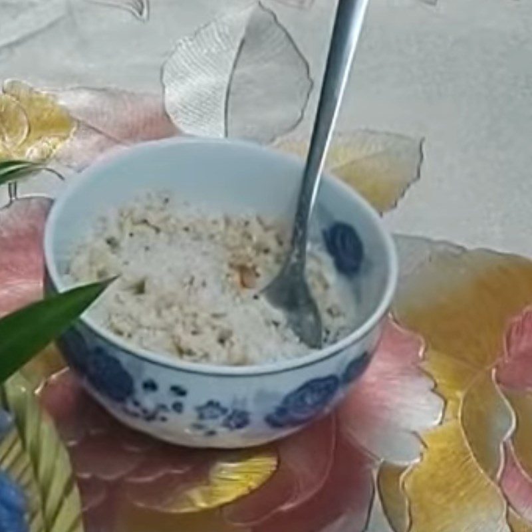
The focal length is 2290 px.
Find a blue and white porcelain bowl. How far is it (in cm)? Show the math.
Pixel: (212, 386)
Edges: (111, 160), (318, 415)
Span in the image = √((318 - 111)² + (415 - 160)²) = 328 px
True span ≈ 10.7 cm
Depth = focal length · true span / span in the image = 2290 · 10.7 / 328 = 74.7 cm
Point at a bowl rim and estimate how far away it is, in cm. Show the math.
Pixel: (214, 368)
Edges: (46, 229), (390, 304)
Span in the image = √((390 - 46)² + (304 - 229)²) = 352 px
True span ≈ 11.4 cm
Depth = focal length · true span / span in the image = 2290 · 11.4 / 352 = 74.2 cm
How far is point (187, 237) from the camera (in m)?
0.80
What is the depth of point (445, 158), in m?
0.91
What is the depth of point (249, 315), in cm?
76.7
